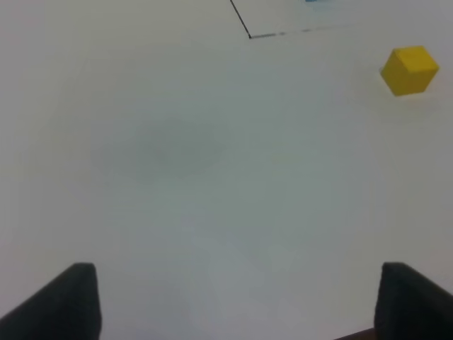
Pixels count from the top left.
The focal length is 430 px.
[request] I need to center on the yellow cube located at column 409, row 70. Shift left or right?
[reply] right
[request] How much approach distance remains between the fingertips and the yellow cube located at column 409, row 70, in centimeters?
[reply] 36.1 cm
